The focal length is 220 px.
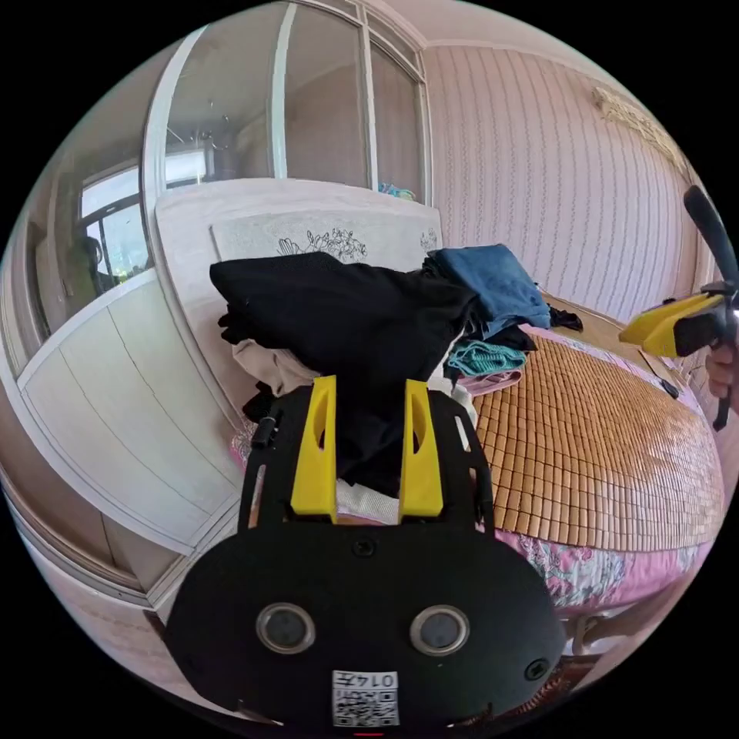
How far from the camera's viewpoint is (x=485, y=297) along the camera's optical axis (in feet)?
1.25

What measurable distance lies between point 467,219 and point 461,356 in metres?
1.72

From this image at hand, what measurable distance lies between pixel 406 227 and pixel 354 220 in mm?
493

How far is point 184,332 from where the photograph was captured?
363mm

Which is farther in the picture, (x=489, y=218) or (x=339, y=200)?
(x=489, y=218)

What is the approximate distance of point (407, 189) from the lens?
1.33 meters

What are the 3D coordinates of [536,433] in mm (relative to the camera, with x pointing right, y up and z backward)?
(378, -127, -403)

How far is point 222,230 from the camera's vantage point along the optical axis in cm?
32.6

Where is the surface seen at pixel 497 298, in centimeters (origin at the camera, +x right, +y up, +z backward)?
(26.2, 16.4, -38.9)

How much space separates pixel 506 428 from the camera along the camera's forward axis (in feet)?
1.40

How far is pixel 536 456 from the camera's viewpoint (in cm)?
35.9

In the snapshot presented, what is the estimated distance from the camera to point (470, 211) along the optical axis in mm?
1365

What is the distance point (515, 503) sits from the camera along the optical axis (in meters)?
0.29

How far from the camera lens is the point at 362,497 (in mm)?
246

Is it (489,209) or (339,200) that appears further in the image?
(489,209)

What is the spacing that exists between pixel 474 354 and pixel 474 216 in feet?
5.56

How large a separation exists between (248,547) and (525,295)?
1.986ft

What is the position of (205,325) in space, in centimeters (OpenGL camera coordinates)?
(-37.0, 11.7, -39.3)

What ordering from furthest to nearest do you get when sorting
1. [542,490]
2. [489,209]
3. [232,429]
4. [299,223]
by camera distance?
[489,209] → [232,429] → [299,223] → [542,490]

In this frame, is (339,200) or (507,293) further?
(339,200)

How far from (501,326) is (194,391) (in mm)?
756

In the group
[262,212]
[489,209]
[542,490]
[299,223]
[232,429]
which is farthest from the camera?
[489,209]

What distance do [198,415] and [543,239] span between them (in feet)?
7.56
